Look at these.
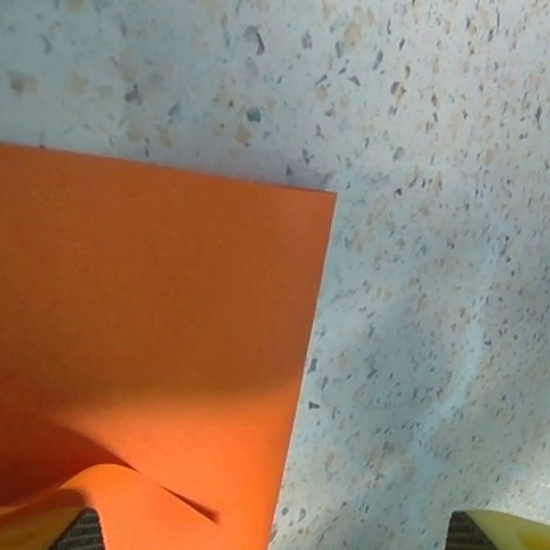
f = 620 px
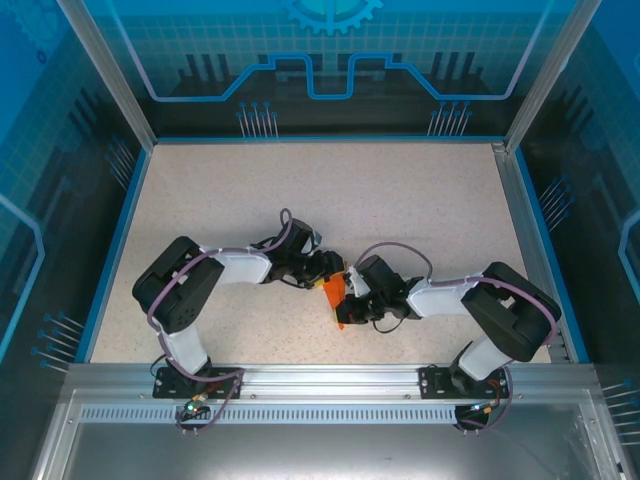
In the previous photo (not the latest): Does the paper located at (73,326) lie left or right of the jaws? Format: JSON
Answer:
{"estimate": "left"}
